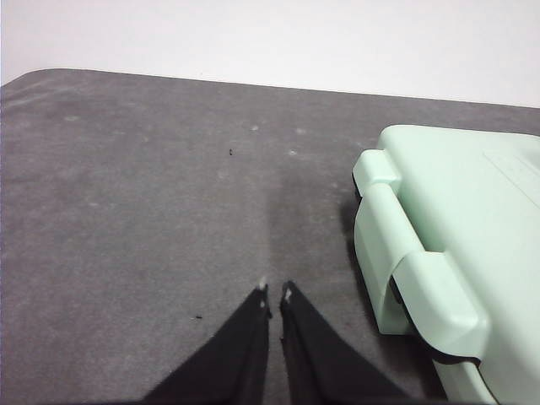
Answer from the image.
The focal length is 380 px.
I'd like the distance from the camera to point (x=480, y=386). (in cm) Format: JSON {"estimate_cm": 16.9}
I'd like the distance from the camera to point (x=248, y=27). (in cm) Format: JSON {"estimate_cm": 63.4}
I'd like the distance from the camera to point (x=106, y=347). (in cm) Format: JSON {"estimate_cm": 22.9}
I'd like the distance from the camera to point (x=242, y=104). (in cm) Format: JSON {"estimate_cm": 59.7}
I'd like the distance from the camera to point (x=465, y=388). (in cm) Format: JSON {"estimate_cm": 17.9}
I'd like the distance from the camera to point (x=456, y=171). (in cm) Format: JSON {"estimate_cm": 26.9}
